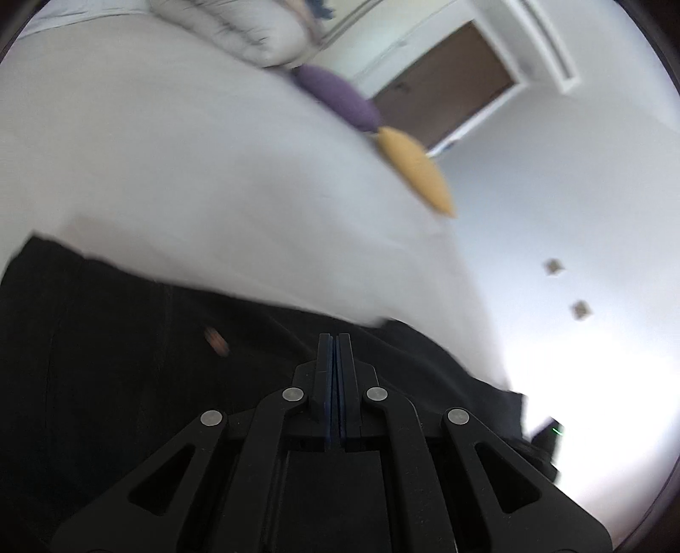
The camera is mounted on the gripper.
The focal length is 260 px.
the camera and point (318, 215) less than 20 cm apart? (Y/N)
N.
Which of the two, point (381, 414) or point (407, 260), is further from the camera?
point (407, 260)
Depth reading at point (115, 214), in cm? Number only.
16.3
